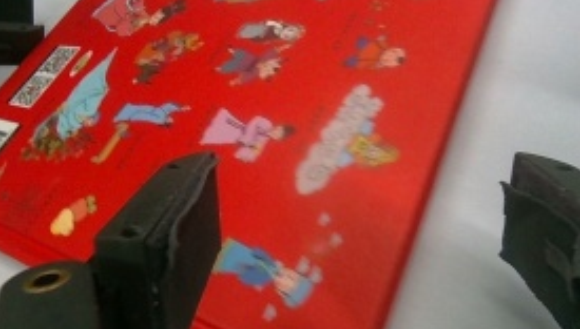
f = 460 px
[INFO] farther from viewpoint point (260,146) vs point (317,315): Point (260,146).
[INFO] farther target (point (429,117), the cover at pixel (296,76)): The cover at pixel (296,76).
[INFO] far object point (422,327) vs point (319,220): Point (319,220).
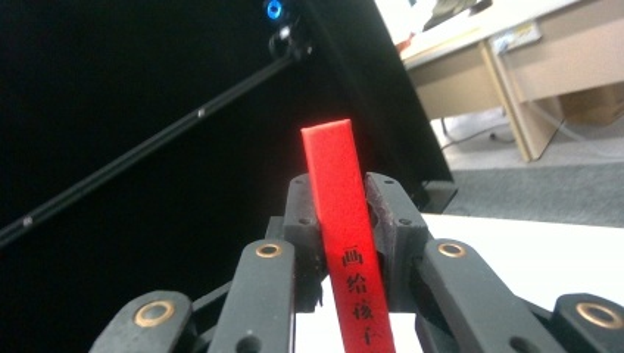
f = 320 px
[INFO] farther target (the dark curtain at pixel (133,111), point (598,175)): Point (598,175).
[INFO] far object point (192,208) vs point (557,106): Point (557,106).
